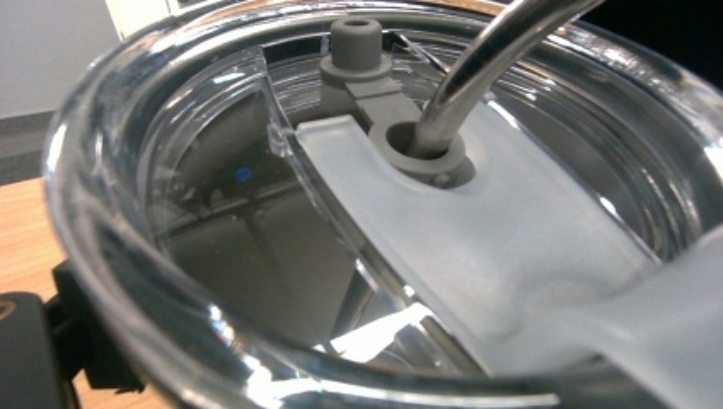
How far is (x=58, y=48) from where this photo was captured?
130.3cm

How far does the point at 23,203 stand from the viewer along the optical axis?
352 millimetres

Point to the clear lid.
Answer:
(171, 282)

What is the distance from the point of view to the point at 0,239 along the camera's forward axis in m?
0.322

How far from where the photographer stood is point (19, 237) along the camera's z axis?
0.325 metres

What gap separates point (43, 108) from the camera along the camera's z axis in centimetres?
138.1

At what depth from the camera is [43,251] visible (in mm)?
317
